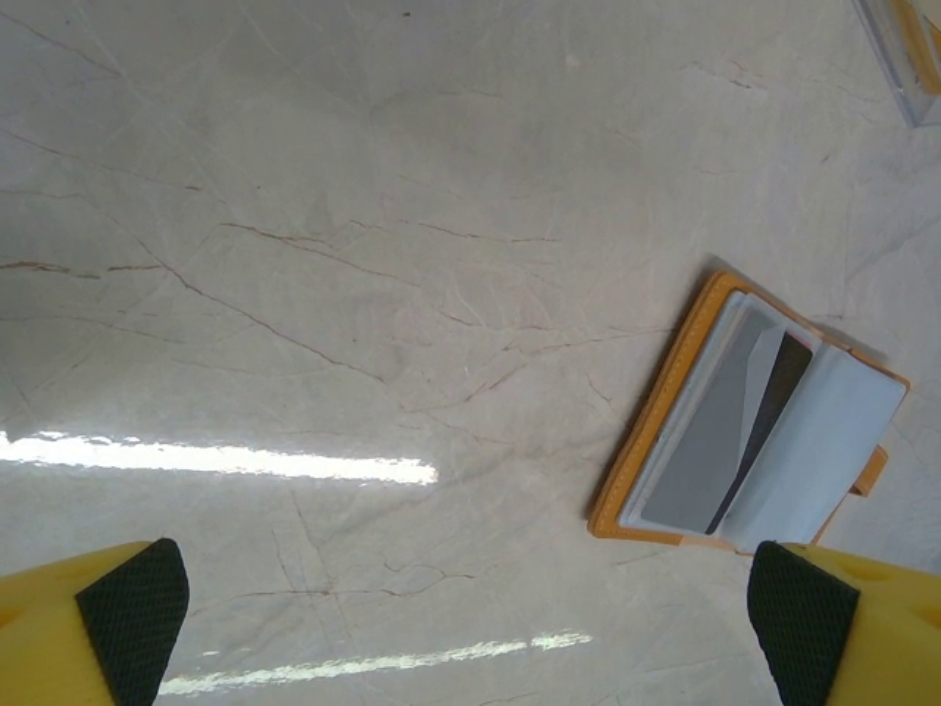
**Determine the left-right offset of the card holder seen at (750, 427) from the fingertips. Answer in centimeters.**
right 11.3

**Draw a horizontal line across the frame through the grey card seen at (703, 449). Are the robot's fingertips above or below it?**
Below

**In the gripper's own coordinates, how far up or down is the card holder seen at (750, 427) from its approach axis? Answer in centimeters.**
down 5.3

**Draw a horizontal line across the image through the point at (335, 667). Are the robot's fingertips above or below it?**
Above

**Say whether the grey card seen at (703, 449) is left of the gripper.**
No

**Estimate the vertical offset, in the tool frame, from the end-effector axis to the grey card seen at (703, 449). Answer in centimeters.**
down 5.4

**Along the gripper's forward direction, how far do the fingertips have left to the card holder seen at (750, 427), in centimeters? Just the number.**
12.3

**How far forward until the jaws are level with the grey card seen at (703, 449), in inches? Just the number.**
4.4

